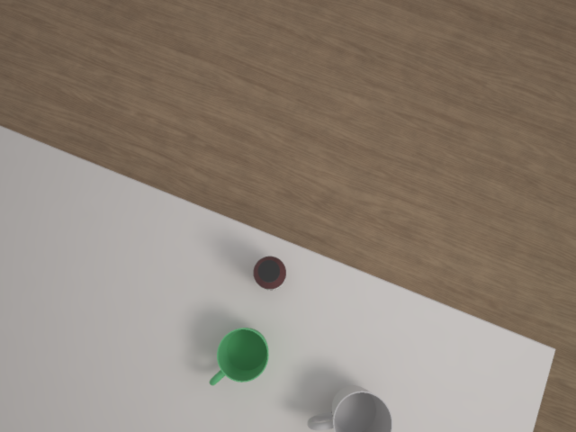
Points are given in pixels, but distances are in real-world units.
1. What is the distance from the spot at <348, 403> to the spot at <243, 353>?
About 0.176 meters.
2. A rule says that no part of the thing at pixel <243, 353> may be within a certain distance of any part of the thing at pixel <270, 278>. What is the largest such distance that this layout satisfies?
About 0.060 meters.
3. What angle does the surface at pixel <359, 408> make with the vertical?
About 90 degrees.
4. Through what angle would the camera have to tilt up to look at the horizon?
About 79 degrees.
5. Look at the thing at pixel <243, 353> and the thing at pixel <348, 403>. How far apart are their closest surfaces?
About 0.096 meters.
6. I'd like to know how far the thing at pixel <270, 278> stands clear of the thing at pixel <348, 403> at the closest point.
About 0.174 meters.
